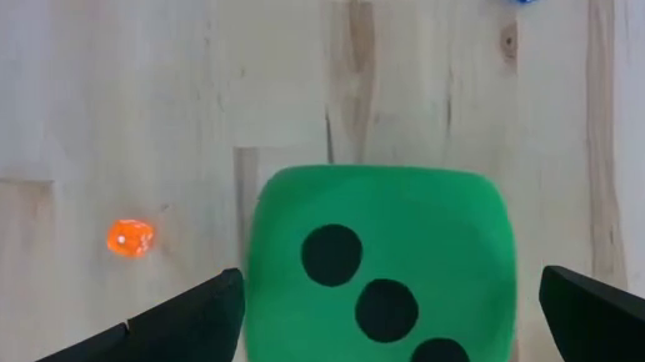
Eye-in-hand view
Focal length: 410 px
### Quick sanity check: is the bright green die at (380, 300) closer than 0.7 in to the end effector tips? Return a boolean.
True

